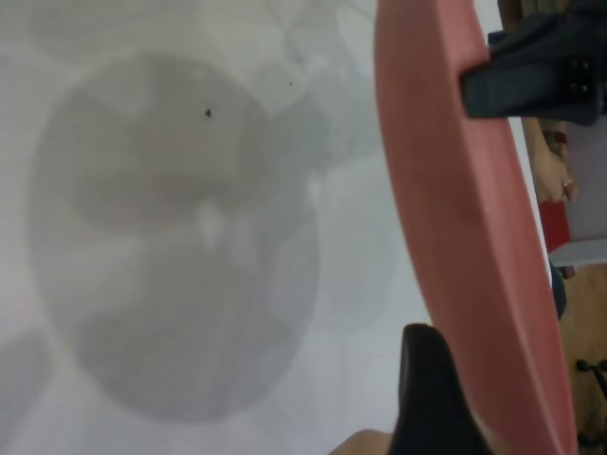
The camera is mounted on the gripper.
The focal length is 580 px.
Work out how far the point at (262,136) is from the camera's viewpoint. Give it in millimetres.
378 millimetres.
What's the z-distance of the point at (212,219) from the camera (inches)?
13.4 inches.
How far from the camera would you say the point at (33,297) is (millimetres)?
262 millimetres.
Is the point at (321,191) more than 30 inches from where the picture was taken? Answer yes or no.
No.
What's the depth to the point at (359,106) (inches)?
18.1 inches.
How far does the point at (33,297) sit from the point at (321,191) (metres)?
0.210 metres.
